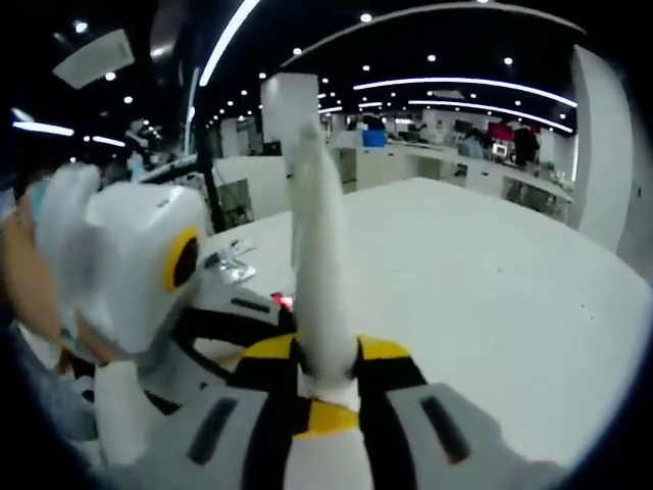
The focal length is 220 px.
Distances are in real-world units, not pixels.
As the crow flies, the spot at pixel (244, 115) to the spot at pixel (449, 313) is 531.5cm.
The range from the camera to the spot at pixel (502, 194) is 148.0cm.
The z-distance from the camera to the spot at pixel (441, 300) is 24.7cm.
